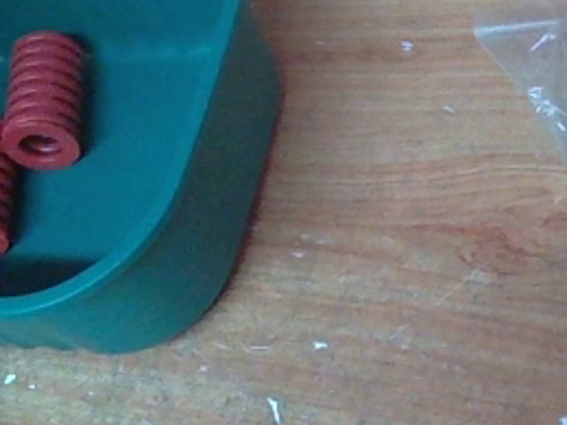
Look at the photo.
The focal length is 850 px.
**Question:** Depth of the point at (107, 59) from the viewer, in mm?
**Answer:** Close to 387 millimetres.

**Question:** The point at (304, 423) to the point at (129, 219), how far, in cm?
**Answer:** I get 11.4 centimetres.

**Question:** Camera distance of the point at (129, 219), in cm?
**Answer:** Depth: 33.7 centimetres.

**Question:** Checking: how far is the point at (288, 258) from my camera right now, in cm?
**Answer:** That's 30.5 centimetres.

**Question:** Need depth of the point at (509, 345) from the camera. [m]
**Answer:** Roughly 0.258 metres.

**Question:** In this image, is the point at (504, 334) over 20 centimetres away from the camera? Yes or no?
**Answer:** Yes

